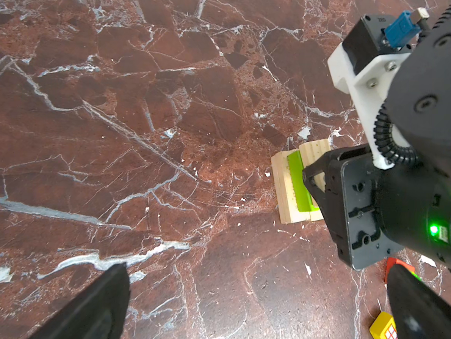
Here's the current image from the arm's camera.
Input: If the green bar had been mistakenly moved to exactly where the yellow cube near (x=382, y=330) is, which way would it need to go back in the image, left or right?
Output: left
Input: Sweeping the yellow cube near (x=382, y=330) away from the green bar means moving it which way in the image, left or right?
Output: right
